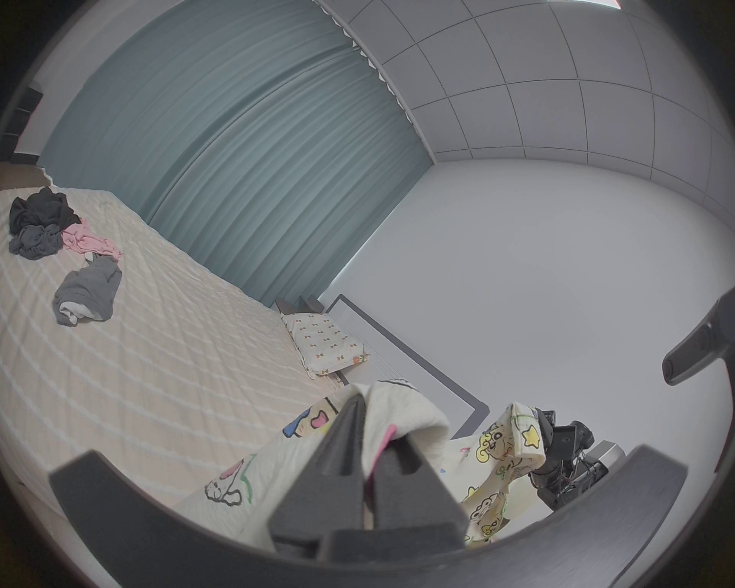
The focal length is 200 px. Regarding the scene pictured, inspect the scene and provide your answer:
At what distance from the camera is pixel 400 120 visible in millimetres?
1761

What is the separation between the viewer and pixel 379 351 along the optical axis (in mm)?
1211

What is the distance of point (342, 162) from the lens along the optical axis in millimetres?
1655

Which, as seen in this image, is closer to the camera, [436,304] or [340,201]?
[436,304]

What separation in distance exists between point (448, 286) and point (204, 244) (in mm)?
1849

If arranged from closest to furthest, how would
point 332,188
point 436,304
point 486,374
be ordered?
point 486,374 → point 436,304 → point 332,188

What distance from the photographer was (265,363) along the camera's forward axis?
0.794 m

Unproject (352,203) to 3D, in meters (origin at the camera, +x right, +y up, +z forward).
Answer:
(-0.130, 0.902, 1.870)

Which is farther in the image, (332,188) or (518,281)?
(332,188)

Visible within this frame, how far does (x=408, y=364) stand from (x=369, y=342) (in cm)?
33.2

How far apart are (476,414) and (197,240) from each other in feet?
6.912

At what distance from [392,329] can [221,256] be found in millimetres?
1473

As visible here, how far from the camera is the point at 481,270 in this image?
1.117 m

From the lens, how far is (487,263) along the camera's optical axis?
1.115m

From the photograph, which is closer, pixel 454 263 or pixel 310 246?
pixel 454 263

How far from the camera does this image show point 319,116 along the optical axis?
4.481 ft

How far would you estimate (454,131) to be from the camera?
1635mm

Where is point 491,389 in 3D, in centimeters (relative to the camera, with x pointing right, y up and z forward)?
(56.1, -42.9, 73.9)

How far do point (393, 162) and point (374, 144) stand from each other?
300mm

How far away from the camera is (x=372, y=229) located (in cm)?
210.2

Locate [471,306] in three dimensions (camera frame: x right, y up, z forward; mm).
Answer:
(595, -74, 1034)

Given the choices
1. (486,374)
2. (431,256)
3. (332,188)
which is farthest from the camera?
(332,188)

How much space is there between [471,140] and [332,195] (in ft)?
5.185
